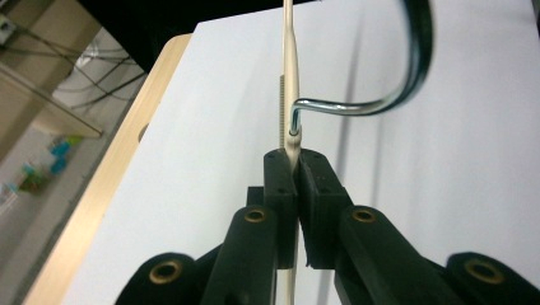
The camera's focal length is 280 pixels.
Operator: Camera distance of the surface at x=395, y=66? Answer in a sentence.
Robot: The surface at x=395, y=66 sits about 0.338 m away.
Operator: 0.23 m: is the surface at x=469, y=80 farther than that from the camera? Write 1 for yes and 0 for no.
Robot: 1
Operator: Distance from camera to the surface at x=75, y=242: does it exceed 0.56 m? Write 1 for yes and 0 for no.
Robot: 0
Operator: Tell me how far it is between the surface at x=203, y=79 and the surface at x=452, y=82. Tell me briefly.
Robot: Roughly 0.347 m in a straight line.
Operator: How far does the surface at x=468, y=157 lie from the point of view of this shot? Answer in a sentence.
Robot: The camera is 0.261 m from the surface at x=468, y=157.
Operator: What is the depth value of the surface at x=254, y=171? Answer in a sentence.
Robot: It's about 0.336 m away.
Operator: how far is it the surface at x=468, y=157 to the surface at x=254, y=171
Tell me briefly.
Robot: Best guess: 0.222 m.
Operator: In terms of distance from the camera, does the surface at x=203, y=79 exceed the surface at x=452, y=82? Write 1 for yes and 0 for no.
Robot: 1
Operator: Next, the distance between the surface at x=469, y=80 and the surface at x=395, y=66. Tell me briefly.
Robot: approx 0.079 m
